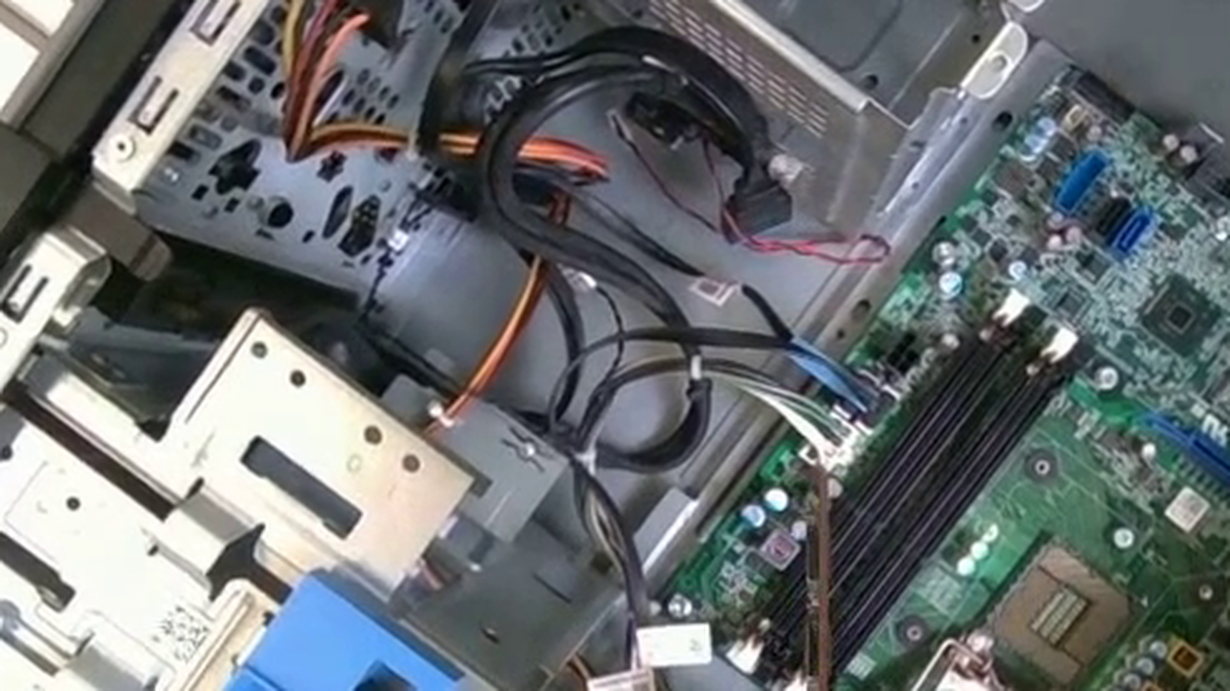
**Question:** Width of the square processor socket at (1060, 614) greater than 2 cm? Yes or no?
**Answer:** yes

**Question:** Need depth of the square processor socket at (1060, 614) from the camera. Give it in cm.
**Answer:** 35.8 cm

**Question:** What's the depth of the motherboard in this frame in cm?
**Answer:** 35.4 cm

